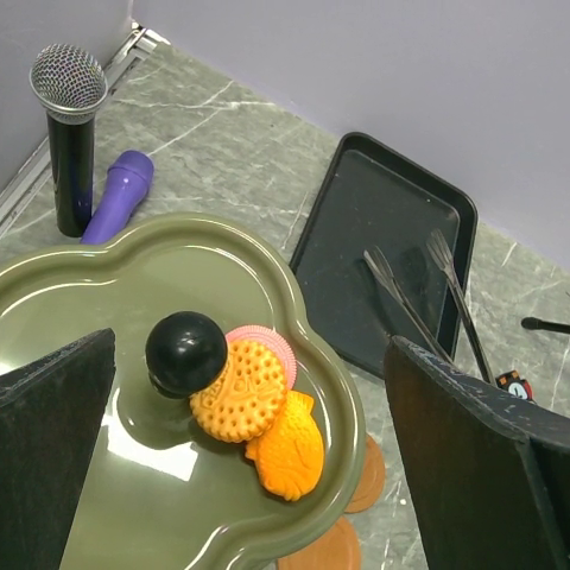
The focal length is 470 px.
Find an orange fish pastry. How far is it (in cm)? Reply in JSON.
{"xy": [287, 454], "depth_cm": 21.5}
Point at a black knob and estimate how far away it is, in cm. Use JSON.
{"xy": [185, 350], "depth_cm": 15.9}
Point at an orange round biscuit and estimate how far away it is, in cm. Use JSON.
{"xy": [240, 404], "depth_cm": 21.1}
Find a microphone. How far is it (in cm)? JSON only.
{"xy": [69, 83], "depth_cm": 32.3}
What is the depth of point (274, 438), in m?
0.217
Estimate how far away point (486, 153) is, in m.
0.646
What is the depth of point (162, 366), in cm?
16.1
